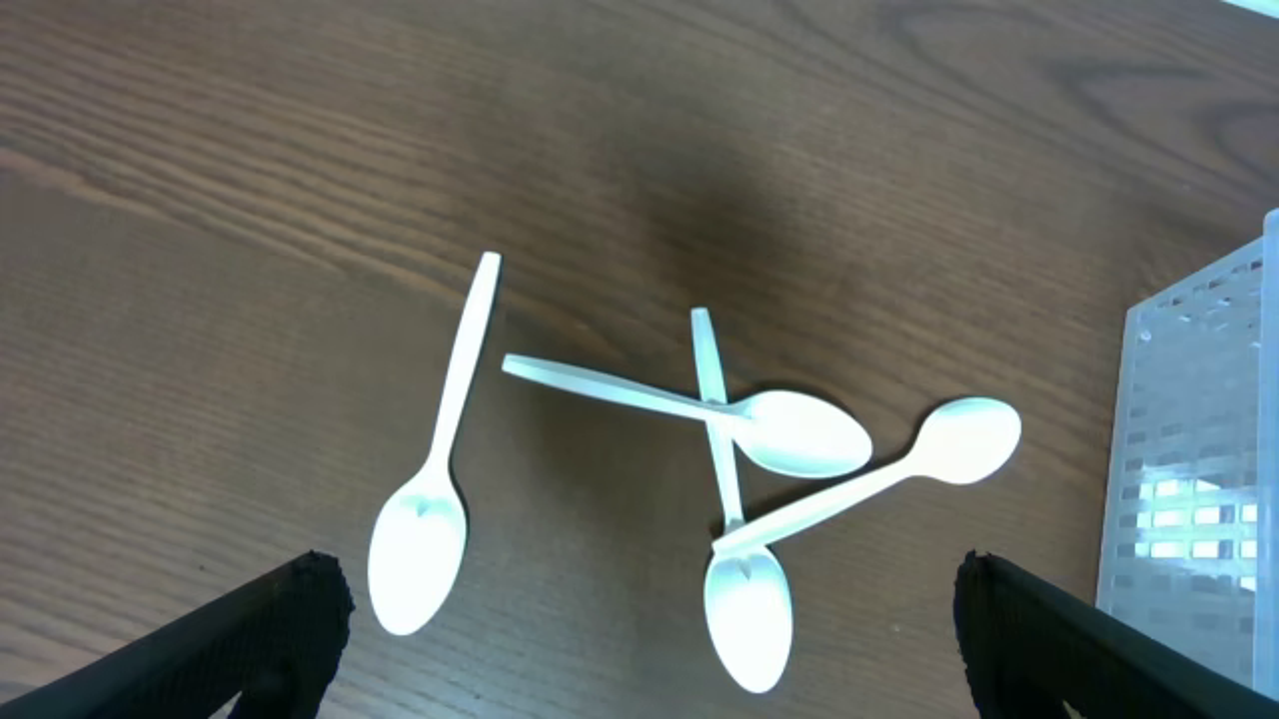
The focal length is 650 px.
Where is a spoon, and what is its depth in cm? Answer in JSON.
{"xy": [420, 530], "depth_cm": 26.5}
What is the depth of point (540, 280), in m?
0.310
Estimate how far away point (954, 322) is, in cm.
32.9
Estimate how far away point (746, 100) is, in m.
0.353
